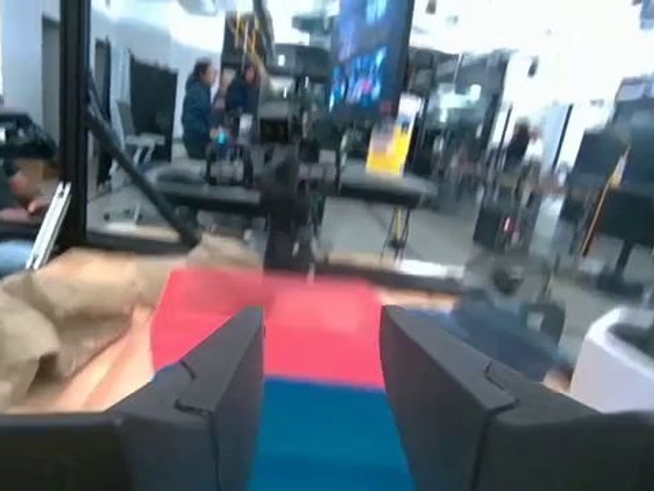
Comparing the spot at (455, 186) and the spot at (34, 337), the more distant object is the spot at (455, 186).
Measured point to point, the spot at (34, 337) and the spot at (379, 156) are 1.0m apart.
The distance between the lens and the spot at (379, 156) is 1.2m.
